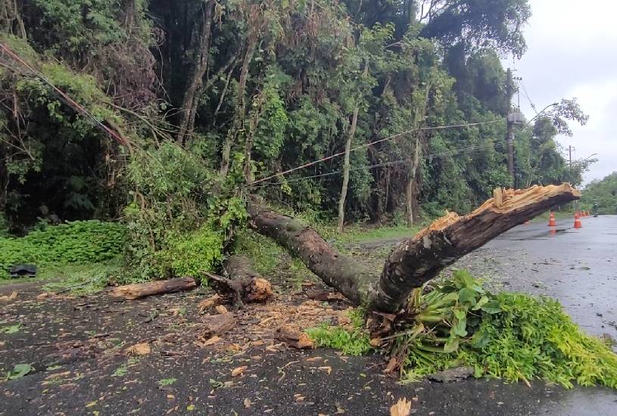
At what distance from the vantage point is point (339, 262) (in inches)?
197

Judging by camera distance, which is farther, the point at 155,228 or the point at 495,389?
the point at 155,228

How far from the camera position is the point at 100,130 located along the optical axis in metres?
8.62

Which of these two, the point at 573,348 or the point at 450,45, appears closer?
the point at 573,348

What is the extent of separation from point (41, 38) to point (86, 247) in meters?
4.33

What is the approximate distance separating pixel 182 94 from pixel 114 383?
12.1 metres

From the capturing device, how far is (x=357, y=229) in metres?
15.4

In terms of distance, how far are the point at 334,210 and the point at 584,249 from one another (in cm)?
841

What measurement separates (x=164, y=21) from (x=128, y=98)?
5.06 m

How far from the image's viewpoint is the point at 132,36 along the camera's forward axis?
966cm

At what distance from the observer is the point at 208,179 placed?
7.64 meters

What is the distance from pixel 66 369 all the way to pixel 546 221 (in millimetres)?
25724

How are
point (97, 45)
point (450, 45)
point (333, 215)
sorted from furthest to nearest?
1. point (450, 45)
2. point (333, 215)
3. point (97, 45)

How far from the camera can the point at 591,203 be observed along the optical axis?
42.8m

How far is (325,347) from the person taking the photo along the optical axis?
3.79 metres

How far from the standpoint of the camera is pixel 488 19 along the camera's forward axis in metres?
21.5

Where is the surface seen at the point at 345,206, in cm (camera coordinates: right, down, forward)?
(147, -4, 1739)

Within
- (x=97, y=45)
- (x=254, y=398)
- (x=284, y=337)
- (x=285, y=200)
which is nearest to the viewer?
(x=254, y=398)

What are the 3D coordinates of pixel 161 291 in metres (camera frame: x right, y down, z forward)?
(-2.00, 1.14, 6.00)

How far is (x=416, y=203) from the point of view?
19.6m

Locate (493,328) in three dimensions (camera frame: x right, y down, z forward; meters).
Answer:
(1.35, 0.88, 3.20)

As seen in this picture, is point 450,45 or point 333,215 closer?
point 333,215

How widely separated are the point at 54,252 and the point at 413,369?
7.75 metres
